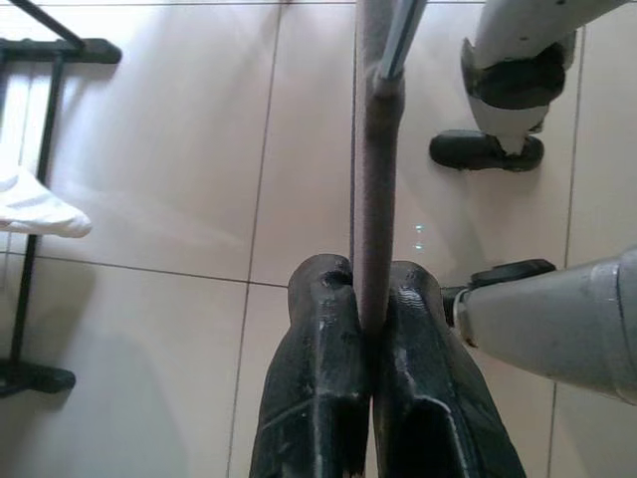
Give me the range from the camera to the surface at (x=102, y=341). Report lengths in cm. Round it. I'd say 82 centimetres.
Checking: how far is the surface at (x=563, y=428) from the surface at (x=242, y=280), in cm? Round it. They're about 58 centimetres apart.
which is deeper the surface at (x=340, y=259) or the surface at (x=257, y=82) Looks like the surface at (x=257, y=82).
